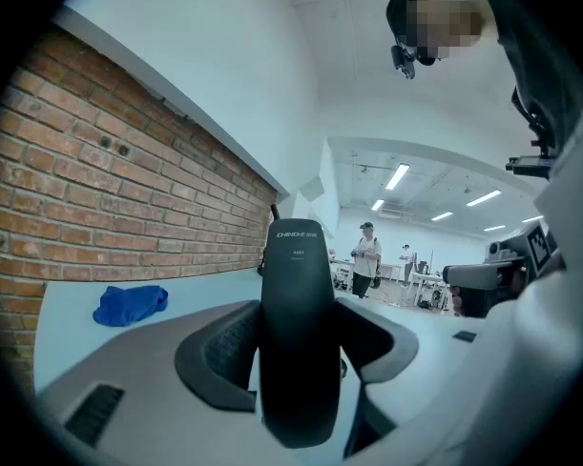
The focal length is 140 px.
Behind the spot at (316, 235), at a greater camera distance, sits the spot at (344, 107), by 112 centimetres.
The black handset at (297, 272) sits 11 centimetres from the camera.
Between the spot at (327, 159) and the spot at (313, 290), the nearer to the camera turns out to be the spot at (313, 290).
